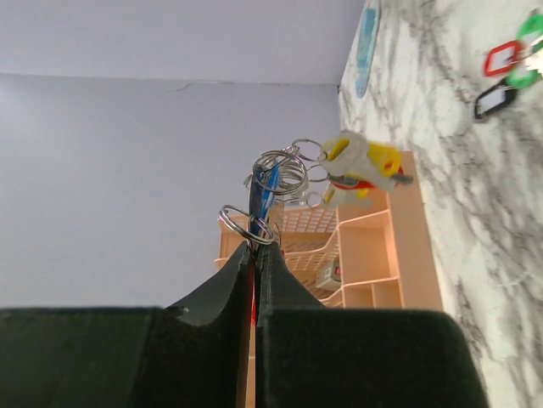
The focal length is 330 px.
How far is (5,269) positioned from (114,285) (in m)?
0.22

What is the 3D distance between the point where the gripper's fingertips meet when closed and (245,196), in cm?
60.0

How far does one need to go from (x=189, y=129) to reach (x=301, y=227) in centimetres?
37.9

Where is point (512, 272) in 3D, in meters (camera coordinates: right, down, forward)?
(0.181, 0.049, 0.250)

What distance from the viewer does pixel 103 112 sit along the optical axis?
82.2cm

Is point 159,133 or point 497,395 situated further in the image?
point 159,133

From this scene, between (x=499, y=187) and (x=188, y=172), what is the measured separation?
629mm

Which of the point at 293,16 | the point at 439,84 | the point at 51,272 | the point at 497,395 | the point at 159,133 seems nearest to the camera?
the point at 497,395

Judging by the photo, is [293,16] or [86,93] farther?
[86,93]

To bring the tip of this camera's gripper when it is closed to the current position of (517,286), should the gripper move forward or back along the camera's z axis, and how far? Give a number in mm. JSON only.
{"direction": "forward", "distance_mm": 96}

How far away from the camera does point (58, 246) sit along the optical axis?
2.239ft

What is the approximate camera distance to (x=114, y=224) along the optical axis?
0.71m

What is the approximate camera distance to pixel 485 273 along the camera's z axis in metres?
0.28

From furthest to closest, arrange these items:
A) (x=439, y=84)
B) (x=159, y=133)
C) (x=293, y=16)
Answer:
(x=159, y=133), (x=293, y=16), (x=439, y=84)

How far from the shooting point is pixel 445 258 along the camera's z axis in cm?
34.4

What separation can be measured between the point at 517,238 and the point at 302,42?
2.197 feet

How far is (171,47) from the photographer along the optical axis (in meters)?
0.78

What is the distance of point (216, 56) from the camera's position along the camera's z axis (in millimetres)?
803

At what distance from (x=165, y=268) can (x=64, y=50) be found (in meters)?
0.58

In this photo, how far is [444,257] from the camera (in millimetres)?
344

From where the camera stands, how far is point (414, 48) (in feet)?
1.39

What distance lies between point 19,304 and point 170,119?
0.51m

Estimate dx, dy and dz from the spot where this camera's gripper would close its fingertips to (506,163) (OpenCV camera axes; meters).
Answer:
(0.190, -0.054, 0.110)

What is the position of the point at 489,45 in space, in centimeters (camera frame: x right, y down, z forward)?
(18.5, -14.0, 28.2)

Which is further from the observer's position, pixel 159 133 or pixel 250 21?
pixel 159 133

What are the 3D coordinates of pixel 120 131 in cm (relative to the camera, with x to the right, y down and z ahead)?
(-37.5, -18.7, 80.2)

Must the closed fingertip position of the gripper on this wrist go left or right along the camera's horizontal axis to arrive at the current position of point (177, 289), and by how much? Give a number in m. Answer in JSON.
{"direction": "left", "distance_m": 0.185}
